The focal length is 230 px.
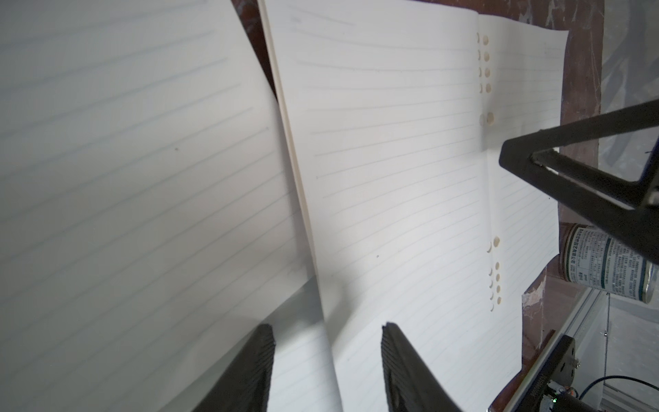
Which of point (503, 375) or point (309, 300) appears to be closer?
point (309, 300)

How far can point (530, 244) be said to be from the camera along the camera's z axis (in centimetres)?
21.9

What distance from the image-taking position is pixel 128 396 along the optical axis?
0.076 m

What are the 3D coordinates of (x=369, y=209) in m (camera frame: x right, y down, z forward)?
(0.021, 0.002, 0.115)

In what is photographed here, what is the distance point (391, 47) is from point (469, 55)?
0.066 m

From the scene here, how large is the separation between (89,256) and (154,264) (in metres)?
0.016

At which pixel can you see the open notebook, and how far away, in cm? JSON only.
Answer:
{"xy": [392, 179], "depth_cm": 12.1}

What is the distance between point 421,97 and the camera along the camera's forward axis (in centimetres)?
12.7

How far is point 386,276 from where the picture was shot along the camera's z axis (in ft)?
0.408

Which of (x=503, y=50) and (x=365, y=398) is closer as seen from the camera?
(x=365, y=398)

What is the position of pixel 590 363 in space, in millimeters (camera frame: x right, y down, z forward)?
(448, 253, 391)

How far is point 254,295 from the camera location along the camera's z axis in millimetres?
94

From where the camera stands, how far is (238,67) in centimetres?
8.1

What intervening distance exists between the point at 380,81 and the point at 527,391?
13.83 inches

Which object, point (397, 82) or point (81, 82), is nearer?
point (81, 82)

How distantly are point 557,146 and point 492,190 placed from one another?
0.171 feet

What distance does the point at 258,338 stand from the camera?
85 millimetres

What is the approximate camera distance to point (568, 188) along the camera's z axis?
118 mm
